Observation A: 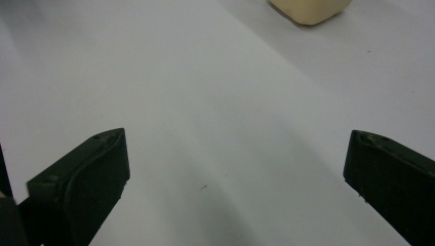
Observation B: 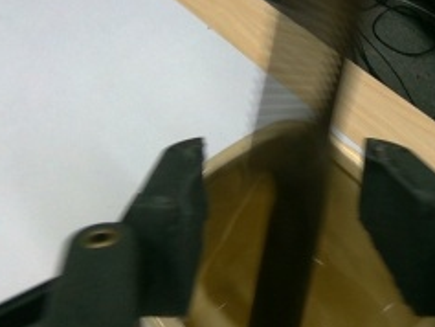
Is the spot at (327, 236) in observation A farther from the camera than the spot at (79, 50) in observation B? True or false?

false

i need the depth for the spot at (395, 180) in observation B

7.9 cm

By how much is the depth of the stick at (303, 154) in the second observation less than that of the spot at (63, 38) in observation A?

15.7 cm

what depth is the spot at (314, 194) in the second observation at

9.5 cm

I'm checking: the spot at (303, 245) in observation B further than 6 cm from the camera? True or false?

true

